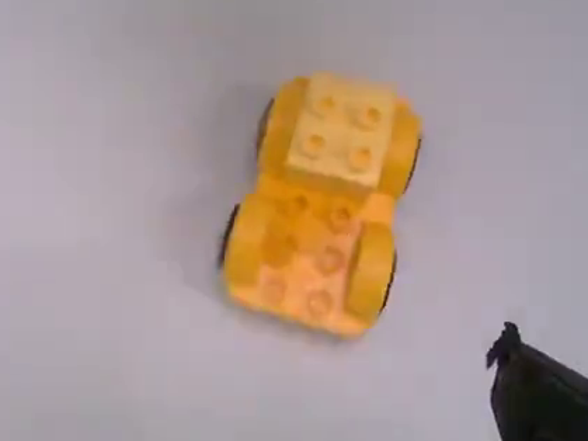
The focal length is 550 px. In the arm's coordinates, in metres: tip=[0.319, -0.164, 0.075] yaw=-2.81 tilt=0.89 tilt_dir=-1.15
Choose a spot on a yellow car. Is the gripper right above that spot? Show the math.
Yellow car: at (331, 214)
Where the gripper would land: (261, 400)
Offset right in the picture ~ 0.028 m
Offset up in the picture ~ 0.061 m
Picture right, in the arm's axes = (cos(yaw), sin(yaw)) = (cos(-2.81), sin(-2.81)) = (-0.946, -0.326)
Picture up, in the arm's axes = (-sin(yaw), cos(yaw)) = (0.326, -0.946)
Move = offset right * picture right + offset up * picture up = 0.028 * (-0.946, -0.326) + 0.061 * (0.326, -0.946) = (-0.007, -0.067) m
New position = tip + move = (0.319, -0.164) + (-0.007, -0.067) = (0.312, -0.231) m
Length of the move = sqrt((-0.007)**2 + (-0.067)**2) = 0.067 m
Lined up (within 0.02 m)? 0.067 >= 0.02, so no
